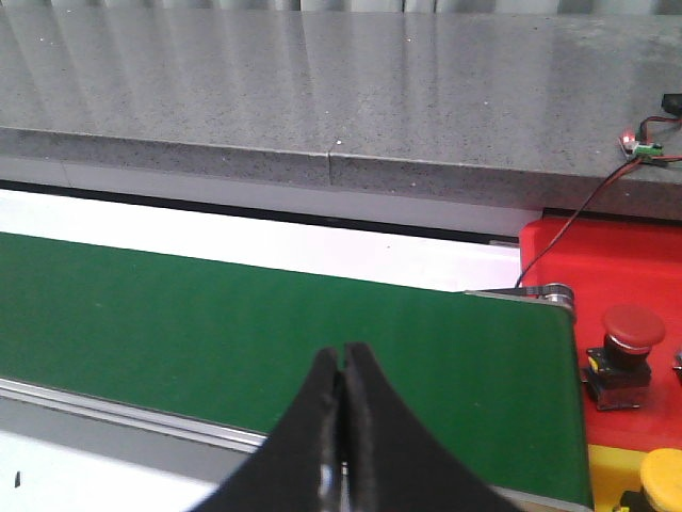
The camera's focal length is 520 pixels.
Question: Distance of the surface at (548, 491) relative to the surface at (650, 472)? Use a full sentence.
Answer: The estimated distance from the surface at (548, 491) to the surface at (650, 472) is 0.054 m.

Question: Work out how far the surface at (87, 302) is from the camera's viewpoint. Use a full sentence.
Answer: The camera is separated from the surface at (87, 302) by 0.417 m.

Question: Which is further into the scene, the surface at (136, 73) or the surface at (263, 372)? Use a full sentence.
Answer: Seen from the camera, of the surface at (136, 73) and the surface at (263, 372) the further one is the surface at (136, 73).

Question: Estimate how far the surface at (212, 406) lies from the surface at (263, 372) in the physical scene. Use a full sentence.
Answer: The vector from the surface at (263, 372) to the surface at (212, 406) has a length of 0.039 m.

